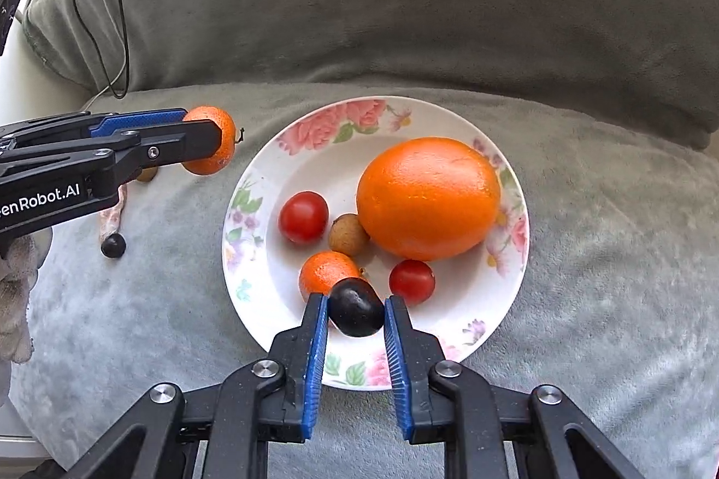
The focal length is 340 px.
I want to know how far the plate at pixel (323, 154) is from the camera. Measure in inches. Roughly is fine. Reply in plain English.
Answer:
Along the camera's viewing axis, the plate at pixel (323, 154) is 9 inches out.
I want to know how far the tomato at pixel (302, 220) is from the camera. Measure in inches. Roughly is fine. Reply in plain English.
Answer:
Along the camera's viewing axis, the tomato at pixel (302, 220) is 8 inches out.
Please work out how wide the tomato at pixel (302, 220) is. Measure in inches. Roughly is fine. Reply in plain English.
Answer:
For the tomato at pixel (302, 220), the width is 1 inch.
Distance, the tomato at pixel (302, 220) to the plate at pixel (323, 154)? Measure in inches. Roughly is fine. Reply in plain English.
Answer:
distance from the tomato at pixel (302, 220) to the plate at pixel (323, 154) is roughly 2 inches
